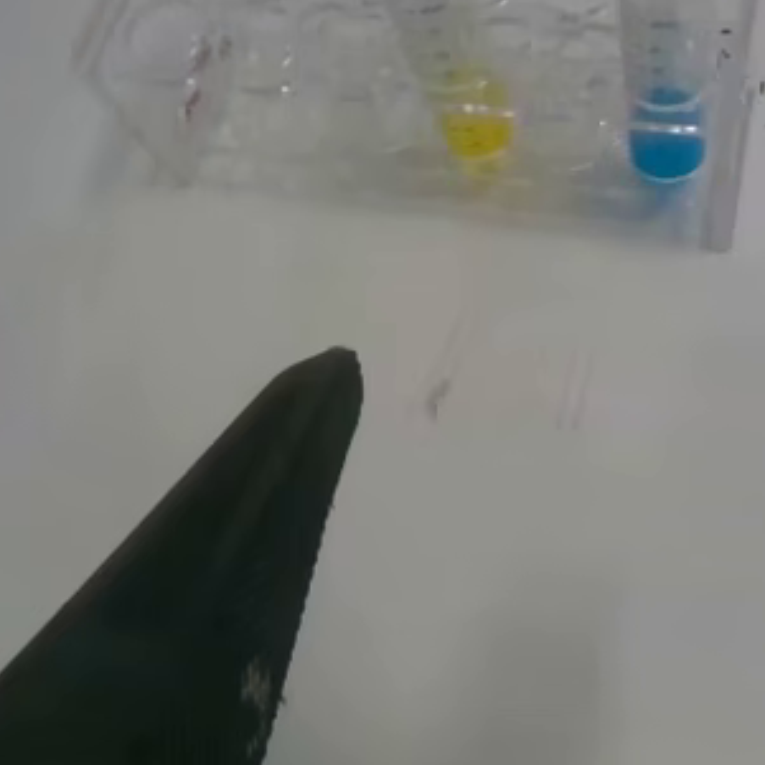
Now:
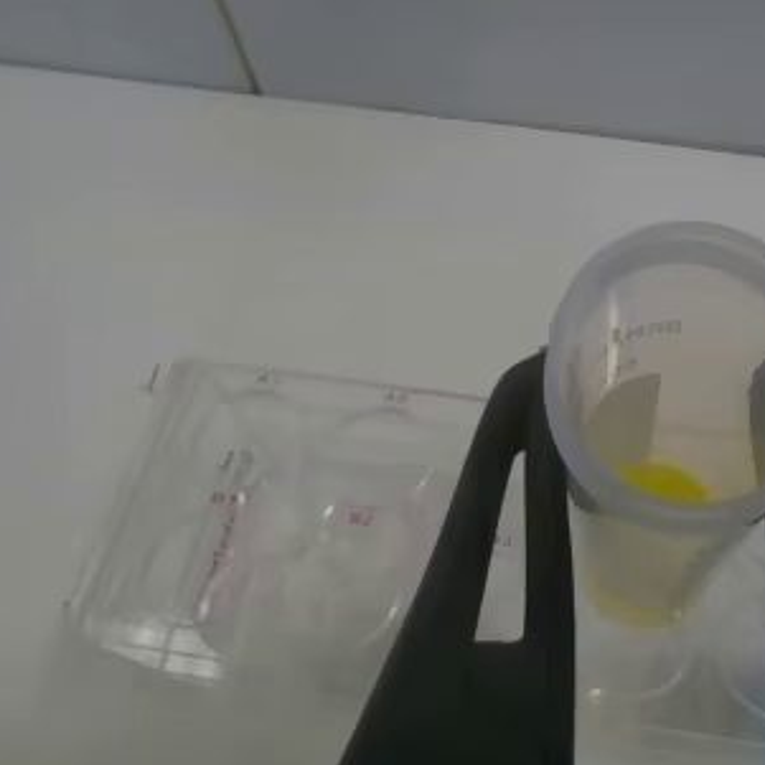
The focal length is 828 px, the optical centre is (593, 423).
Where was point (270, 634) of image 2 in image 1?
[232, 163]
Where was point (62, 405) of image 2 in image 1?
[83, 24]
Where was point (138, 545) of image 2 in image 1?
[140, 112]
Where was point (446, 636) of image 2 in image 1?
on the gripper
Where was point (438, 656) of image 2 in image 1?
on the gripper
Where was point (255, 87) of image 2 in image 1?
out of view
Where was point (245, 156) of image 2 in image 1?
out of view
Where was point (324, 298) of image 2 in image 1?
out of view
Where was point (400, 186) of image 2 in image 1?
out of view
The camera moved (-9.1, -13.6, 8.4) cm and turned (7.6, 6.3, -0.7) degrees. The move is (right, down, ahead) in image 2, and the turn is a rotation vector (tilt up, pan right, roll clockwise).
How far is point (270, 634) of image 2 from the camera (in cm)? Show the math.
Match in image 1: (232, 163)
Lens distortion: small
Without the rotation = (232, 163) rotated by (-7.6, -6.3, 0.7) degrees = (135, 264)
Shift in y = 264 - 634 = -370 px
Pixels from centre = 264 - 423 = -159 px
Depth = (focal length · move down - pixels from centre · move ahead) / shift = (828 · (-13.6) - (-159) · 8.4) / (-370) = (-11260.8 - (-1335.6)) / (-370) = -9925.2 / (-370) = 26.8 cm
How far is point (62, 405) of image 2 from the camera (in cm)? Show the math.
Match in image 1: (83, 24)
Lens distortion: too large to triangulate
Depth by eye ≈ 30.1 cm
